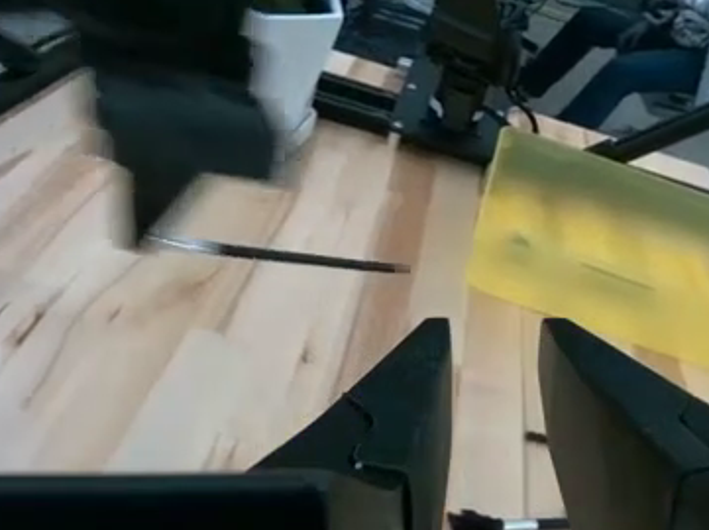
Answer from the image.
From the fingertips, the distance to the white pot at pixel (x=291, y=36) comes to 44.8 cm.
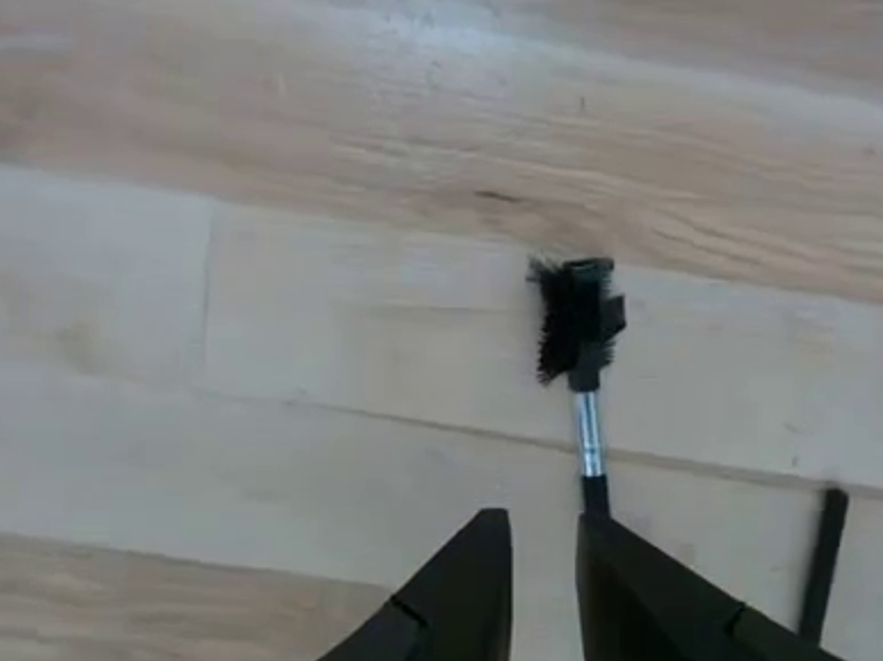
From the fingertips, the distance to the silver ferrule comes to 7.4 cm.
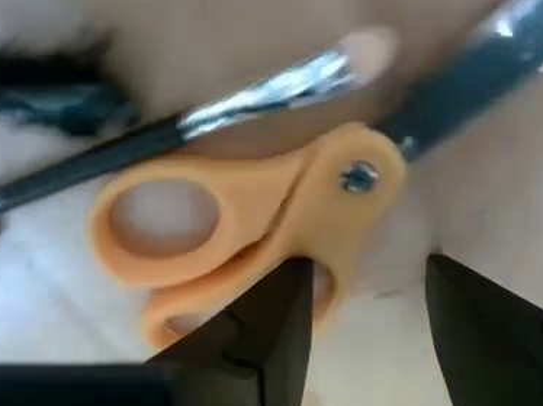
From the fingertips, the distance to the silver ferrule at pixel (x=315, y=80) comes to 4.8 cm.
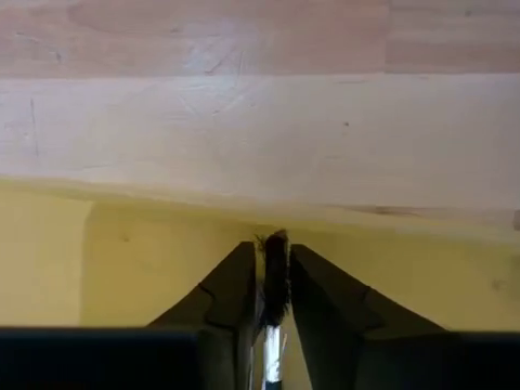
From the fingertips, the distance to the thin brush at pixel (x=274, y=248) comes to 0.3 cm.
